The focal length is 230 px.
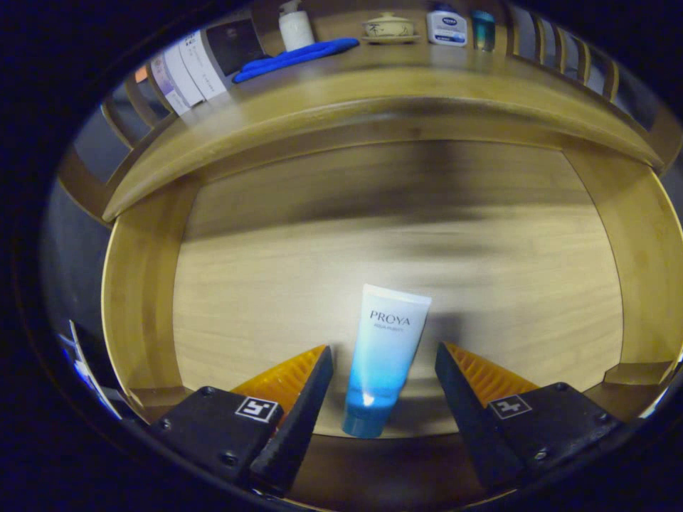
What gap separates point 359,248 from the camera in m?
0.16

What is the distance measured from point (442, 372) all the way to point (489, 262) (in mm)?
89

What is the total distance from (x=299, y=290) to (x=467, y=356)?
0.12 metres

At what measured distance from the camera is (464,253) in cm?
13.7

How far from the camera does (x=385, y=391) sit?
0.357 ft

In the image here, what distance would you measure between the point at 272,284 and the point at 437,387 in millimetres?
140

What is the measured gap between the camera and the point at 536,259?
121 millimetres

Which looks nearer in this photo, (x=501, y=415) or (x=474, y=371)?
(x=501, y=415)

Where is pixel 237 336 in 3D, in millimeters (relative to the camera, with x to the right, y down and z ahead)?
(-85, 71, 157)

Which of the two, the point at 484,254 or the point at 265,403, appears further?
the point at 484,254

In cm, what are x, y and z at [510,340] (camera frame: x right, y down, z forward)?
(10.5, 6.3, 10.7)

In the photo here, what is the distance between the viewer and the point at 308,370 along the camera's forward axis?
11.0cm

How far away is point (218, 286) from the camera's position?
0.18 m

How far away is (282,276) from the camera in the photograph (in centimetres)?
16.7

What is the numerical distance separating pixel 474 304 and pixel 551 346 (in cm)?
7.5

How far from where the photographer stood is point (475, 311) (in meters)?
0.12

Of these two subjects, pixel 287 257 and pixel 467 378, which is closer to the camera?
pixel 467 378
